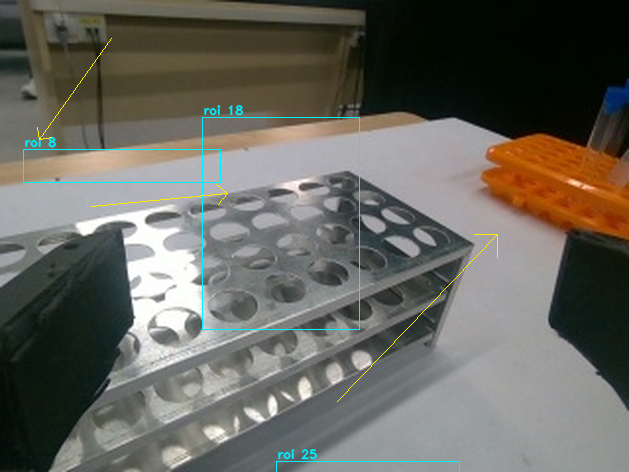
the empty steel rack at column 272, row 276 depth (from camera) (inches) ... 7.1
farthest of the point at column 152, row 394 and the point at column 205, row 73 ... point at column 205, row 73
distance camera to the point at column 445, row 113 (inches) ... 58.8
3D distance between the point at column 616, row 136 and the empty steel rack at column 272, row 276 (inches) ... 15.4
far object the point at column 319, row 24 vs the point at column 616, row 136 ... point at column 319, row 24
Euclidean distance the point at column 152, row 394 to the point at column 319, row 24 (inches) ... 72.2
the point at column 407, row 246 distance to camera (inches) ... 8.9
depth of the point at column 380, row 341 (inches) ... 8.8
